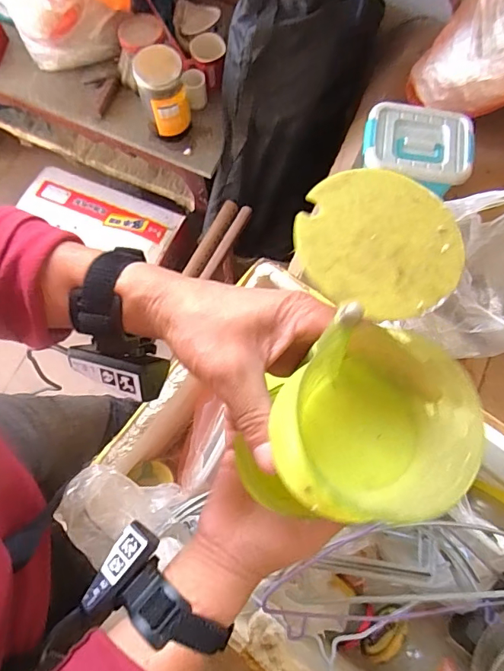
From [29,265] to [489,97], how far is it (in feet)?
2.779

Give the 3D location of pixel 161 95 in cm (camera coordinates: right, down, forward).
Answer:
(-17.4, -46.3, 86.9)

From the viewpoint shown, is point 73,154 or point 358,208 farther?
point 73,154

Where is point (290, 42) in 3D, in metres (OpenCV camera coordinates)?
(0.070, -0.532, 0.818)

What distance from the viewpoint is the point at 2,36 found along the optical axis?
1.041m

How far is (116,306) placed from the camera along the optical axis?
11.10 inches

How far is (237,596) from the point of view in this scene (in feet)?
1.119

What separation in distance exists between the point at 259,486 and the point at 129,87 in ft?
3.280

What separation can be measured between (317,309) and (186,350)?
7.9 centimetres

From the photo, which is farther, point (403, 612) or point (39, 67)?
point (39, 67)

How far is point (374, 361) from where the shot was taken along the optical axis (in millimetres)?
239

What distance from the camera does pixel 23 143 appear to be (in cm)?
137.2

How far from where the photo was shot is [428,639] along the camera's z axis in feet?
1.959

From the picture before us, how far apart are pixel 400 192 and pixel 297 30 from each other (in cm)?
73.2

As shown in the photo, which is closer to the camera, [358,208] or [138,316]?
[358,208]

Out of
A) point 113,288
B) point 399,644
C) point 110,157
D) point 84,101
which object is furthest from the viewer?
point 110,157

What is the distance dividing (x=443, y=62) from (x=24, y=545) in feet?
3.173

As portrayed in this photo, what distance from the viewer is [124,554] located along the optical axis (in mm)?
352

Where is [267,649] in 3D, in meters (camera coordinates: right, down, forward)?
(0.016, 0.328, 0.471)

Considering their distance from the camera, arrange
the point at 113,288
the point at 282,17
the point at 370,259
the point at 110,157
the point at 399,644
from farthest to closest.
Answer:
the point at 110,157 > the point at 282,17 > the point at 399,644 > the point at 113,288 > the point at 370,259

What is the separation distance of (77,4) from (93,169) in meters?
0.488

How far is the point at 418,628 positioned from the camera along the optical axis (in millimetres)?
608

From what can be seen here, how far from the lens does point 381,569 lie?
541 millimetres
